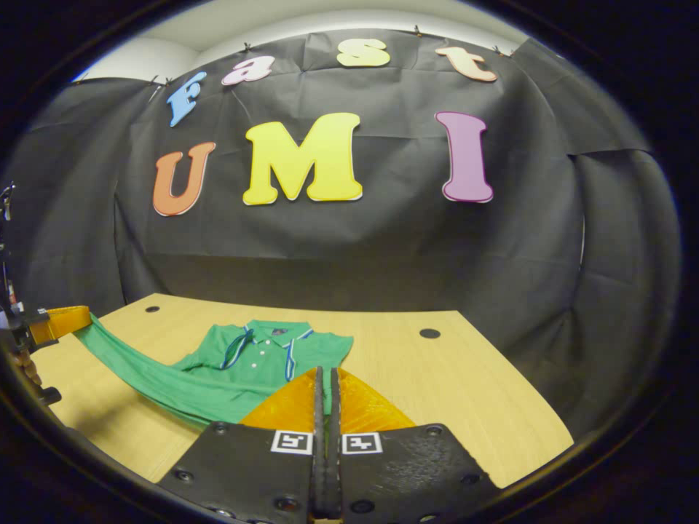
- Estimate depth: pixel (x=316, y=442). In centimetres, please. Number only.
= 5.9
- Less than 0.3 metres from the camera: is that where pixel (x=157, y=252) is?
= No
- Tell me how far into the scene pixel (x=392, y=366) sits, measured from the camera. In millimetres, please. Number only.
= 406
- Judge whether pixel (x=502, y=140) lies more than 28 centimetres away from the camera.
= Yes
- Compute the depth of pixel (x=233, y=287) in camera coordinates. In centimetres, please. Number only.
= 67.2
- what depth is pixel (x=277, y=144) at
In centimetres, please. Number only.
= 58.8
